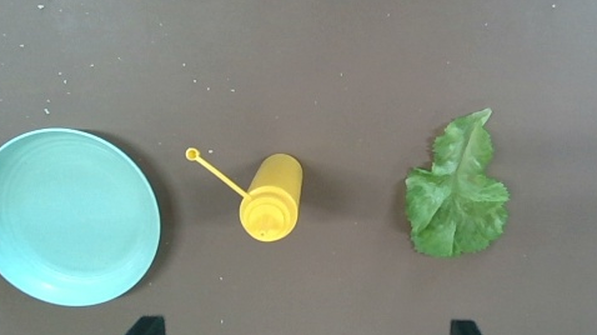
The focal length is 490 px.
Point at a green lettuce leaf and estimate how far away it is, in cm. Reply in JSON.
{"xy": [456, 209], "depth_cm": 53.0}
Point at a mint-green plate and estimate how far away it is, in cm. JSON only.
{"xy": [64, 209], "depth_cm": 53.0}
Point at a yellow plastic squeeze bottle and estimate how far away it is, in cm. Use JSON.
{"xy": [270, 203], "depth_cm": 38.1}
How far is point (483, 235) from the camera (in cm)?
53.7
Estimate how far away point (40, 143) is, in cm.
50.8
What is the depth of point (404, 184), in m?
0.53
